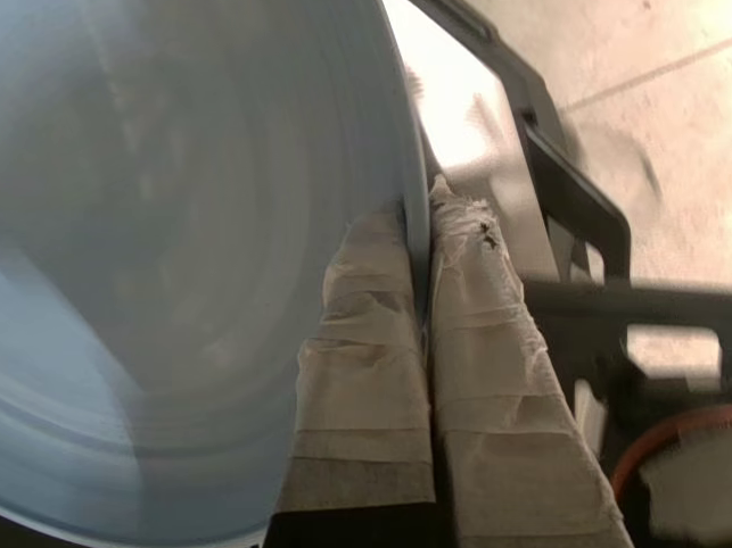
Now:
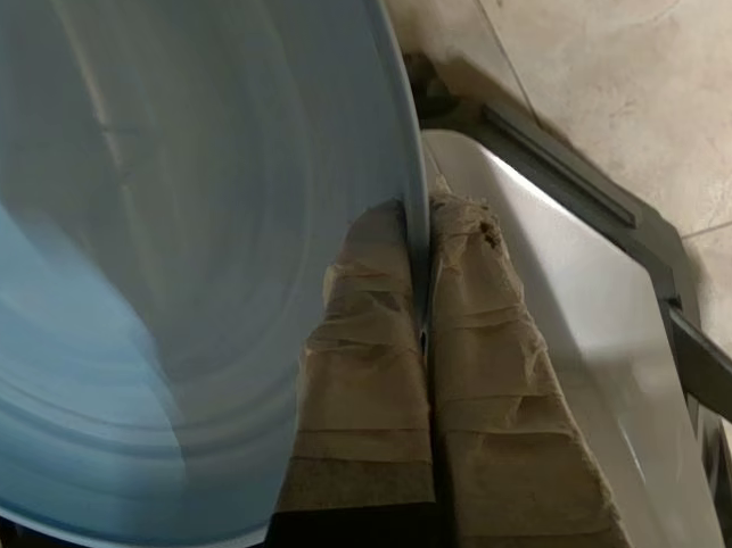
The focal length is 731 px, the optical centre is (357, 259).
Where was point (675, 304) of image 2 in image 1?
[532, 120]
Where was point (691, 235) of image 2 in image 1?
[567, 109]
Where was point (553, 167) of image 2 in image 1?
out of view
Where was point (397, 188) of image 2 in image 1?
on the gripper
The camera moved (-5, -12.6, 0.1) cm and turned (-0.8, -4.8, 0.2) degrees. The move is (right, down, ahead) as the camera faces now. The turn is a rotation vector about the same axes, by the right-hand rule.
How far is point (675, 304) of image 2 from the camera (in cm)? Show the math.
Match in image 1: (532, 120)
Lens distortion: small
Corrected for the turn = (532, 120) rotated by (0.8, 4.8, -0.2) degrees = (598, 105)
Disparity in y = 105 - 304 = -199 px
Pixels from centre = 105 - 259 = -154 px
Depth = (focal length * move down - pixels from centre * move ahead) / disparity = (731 * (-12.6) - (-154) * 0.1) / (-199) = (-9210.6 - (-15.4)) / (-199) = -9195.2 / (-199) = 46.2 cm
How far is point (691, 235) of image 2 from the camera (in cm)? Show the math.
Match in image 1: (567, 109)
Lens distortion: small
Corrected for the turn = (567, 109) rotated by (0.8, 4.8, -0.2) degrees = (635, 93)
Disparity in y = 93 - 235 = -142 px
Pixels from centre = 93 - 259 = -166 px
Depth = (focal length * move down - pixels from centre * move ahead) / disparity = (731 * (-12.6) - (-166) * 0.1) / (-142) = (-9210.6 - (-16.6)) / (-142) = -9194 / (-142) = 64.7 cm
